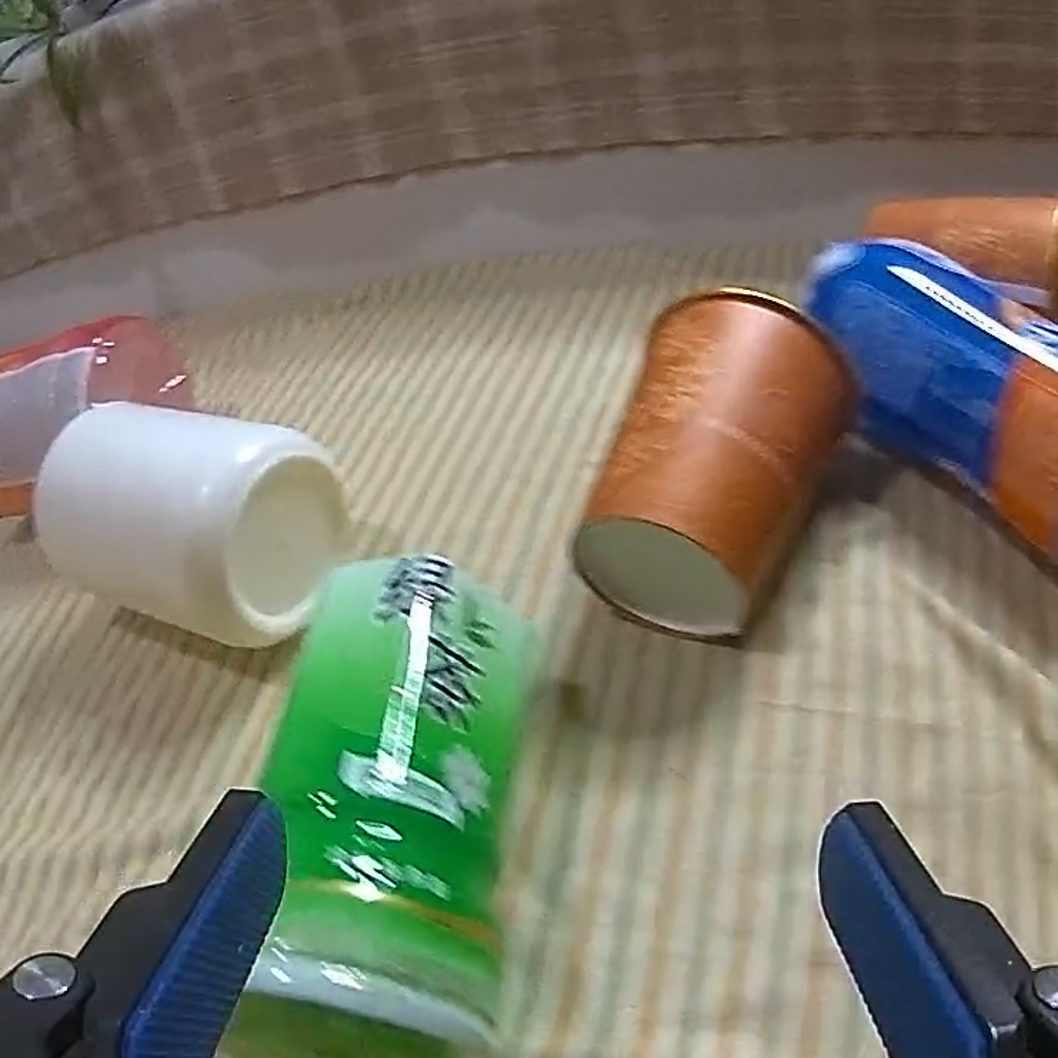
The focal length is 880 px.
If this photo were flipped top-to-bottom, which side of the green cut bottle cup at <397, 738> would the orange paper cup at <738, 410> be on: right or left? Right
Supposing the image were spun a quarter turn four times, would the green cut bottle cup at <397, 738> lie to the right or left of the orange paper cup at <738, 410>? Left
